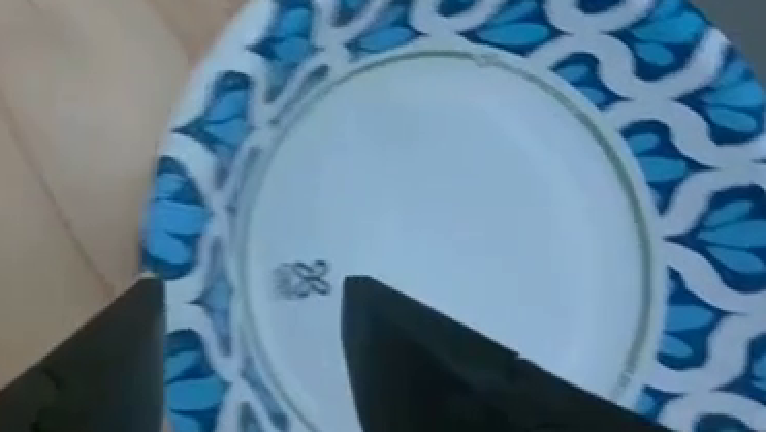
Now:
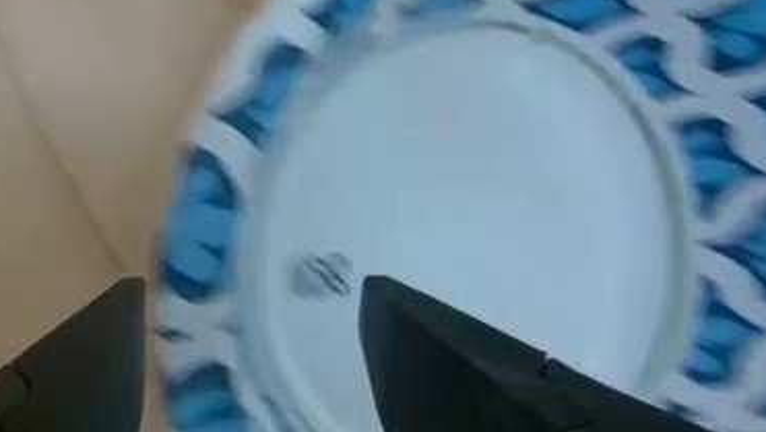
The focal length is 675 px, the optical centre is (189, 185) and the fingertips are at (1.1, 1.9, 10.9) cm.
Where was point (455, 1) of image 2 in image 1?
[399, 35]
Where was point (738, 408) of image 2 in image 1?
[710, 388]
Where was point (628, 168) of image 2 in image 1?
[584, 171]
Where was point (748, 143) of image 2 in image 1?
[686, 140]
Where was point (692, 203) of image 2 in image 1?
[650, 201]
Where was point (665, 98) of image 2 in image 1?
[608, 106]
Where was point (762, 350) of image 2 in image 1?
[728, 333]
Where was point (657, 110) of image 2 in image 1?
[603, 118]
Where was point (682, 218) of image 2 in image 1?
[643, 215]
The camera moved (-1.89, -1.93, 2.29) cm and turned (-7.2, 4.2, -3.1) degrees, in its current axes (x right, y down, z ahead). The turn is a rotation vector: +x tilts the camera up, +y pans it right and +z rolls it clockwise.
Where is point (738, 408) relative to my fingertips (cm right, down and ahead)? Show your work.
Same point in image 1: (710, 388)
Lens distortion: small
Without the rotation = (710, 388) rotated by (7.2, -4.2, 3.1) degrees = (613, 315)
Parallax in x = 613 − 738 = -125 px
Pixels from centre = 613 − 189 = 424 px
Depth = (focal length × move right − pixels from centre × move ahead) ÷ parallax = (675 × (-1.89) − 424 × 2.29) ÷ (-125) = (-1275.75 − 970.96) ÷ (-125) = -2246.71 ÷ (-125) = 18.0 cm
Right of the camera ≈ 14.9 cm
Down from the camera ≈ 6.0 cm
Offset = (right, down, depth) − fingertips = (14.9, 6.0, 18.0) − (1.1, 1.9, 10.9) = (13.8, 4.1, 7.1) cm
If I closed now, would that point be between the fingertips? no
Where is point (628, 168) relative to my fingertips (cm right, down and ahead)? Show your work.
Same point in image 1: (584, 171)
Lens distortion: small
Without the rotation = (584, 171) rotated by (7.2, -4.2, 3.1) degrees = (526, 107)
Parallax in x = 526 − 628 = -102 px
Pixels from centre = 526 − 189 = 337 px
Depth = (focal length × move right − pixels from centre × move ahead) ÷ parallax = (675 × (-1.89) − 337 × 2.29) ÷ (-102) = (-1275.75 − 771.73) ÷ (-102) = -2047.48 ÷ (-102) = 20.1 cm
Right of the camera = (x − centre x) × depth ÷ focal length = (628 − 189) × 20.1 ÷ 675 = 13.1 cm
Down from the camera = (y − centre y) × depth ÷ focal length = (168 − 185) × 20.1 ÷ 675 = -0.5 cm
Offset = (right, down, depth) − fingertips = (13.1, -0.5, 20.1) − (1.1, 1.9, 10.9) = (12.0, -2.4, 9.2) cm
If I closed now, would that point be between the fingertips? no
